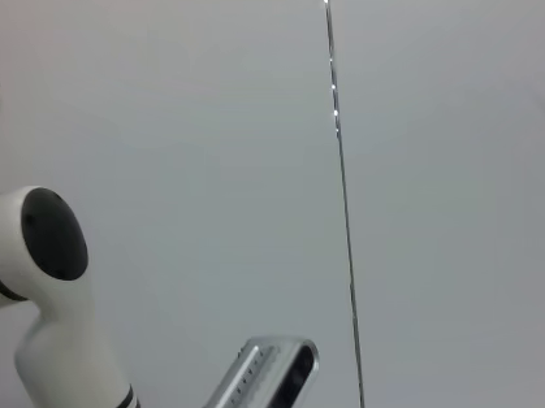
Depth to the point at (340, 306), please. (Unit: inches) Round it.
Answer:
approx. 34 inches
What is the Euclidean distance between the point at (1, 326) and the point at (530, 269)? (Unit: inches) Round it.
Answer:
approx. 23 inches
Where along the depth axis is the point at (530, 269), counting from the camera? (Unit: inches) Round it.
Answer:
approx. 34 inches
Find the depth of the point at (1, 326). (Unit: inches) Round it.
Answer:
approx. 33 inches
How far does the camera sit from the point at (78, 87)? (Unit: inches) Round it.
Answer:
approx. 34 inches
